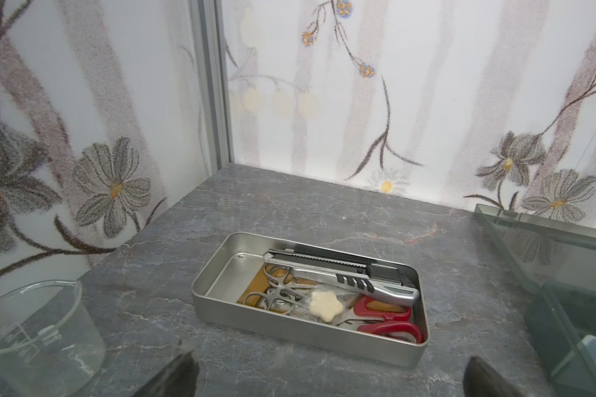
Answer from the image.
Which way, and how far, should the hand shift sideways to be centered on the shallow steel tray seen at (302,338)? Roughly is fine.
left by 20 mm
Along the approach axis, how far is the shallow steel tray seen at (302,338) ahead of the jaws? Roughly is fine.
88 mm
